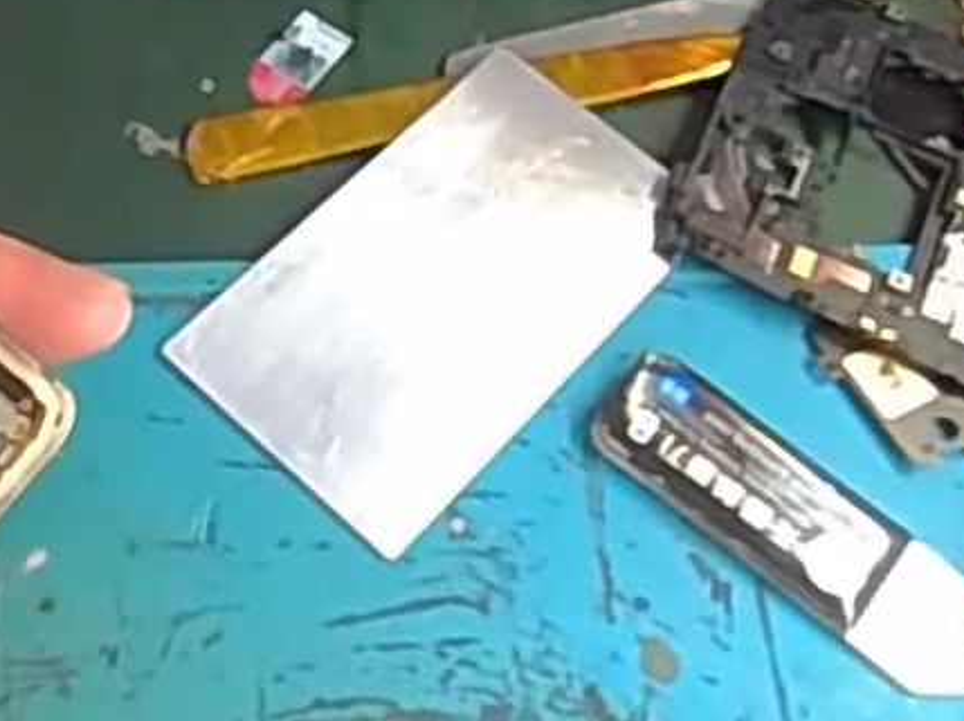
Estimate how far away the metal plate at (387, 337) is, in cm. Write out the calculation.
Opposite edges: (603, 121), (278, 465)
True span ≈ 7.2 cm
Span in the image = √((603 - 278)² + (465 - 121)²) = 473 px
Focal length ≈ 1550 px
Depth = focal length × true span / span in the image = 1550 × 7.2 / 473 = 23.6 cm
